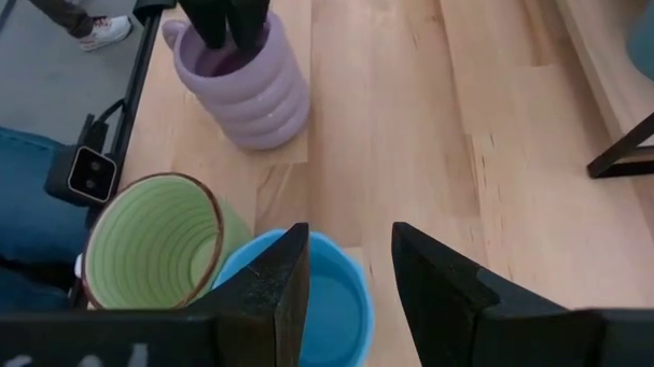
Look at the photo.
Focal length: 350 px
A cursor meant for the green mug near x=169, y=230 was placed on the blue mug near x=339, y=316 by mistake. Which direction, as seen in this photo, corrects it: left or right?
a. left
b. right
a.
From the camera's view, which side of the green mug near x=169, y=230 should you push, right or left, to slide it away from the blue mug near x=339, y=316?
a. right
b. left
a.
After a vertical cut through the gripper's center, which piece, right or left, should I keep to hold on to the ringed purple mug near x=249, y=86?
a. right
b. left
b.
